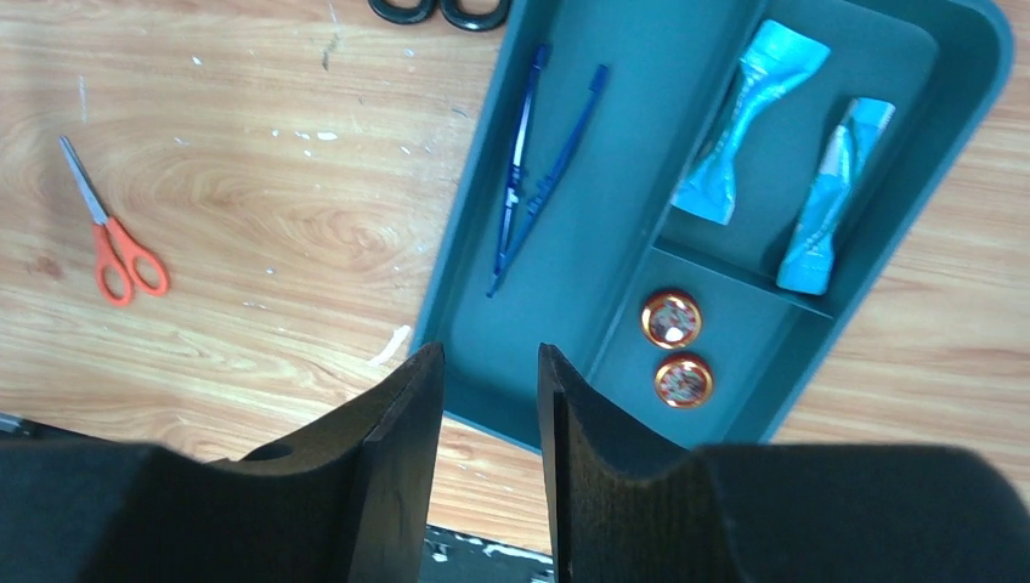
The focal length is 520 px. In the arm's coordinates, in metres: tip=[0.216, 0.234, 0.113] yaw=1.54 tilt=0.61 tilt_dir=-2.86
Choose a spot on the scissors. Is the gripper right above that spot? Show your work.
Scissors: pixel (108, 230)
Where the gripper would land: (541, 273)
Error right in the image ≈ -0.233 m
Error up in the image ≈ 0.012 m
Image right, in the arm's axes = (cos(yaw), sin(yaw)) = (cos(1.54), sin(1.54)) = (0.031, 1.000)
Image up, in the arm's axes = (-sin(yaw), cos(yaw)) = (-1.000, 0.031)
Move = error right · image right + error up · image up = -0.233 · (0.031, 1.000) + 0.012 · (-1.000, 0.031) = (-0.019, -0.233) m
New position = tip + move = (0.216, 0.234) + (-0.019, -0.233) = (0.197, 0.001) m
Distance to move = √((-0.019)² + (-0.233)²) = 0.234 m
Lined up (within 0.02 m)? 0.234 ≥ 0.02, so no
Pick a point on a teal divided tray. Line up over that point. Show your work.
Teal divided tray: pixel (616, 248)
Where the gripper would land: (541, 273)
Error right in the image ≈ 0.033 m
Error up in the image ≈ 0.014 m
Image right, in the arm's axes = (cos(yaw), sin(yaw)) = (cos(1.54), sin(1.54)) = (0.031, 1.000)
Image up, in the arm's axes = (-sin(yaw), cos(yaw)) = (-1.000, 0.031)
Move = error right · image right + error up · image up = 0.033 · (0.031, 1.000) + 0.014 · (-1.000, 0.031) = (-0.013, 0.033) m
New position = tip + move = (0.216, 0.234) + (-0.013, 0.033) = (0.203, 0.267) m
Distance to move = √((-0.013)² + 0.033²) = 0.035 m
Lined up before the move (within 0.02 m)? 0.035 ≥ 0.02, so no
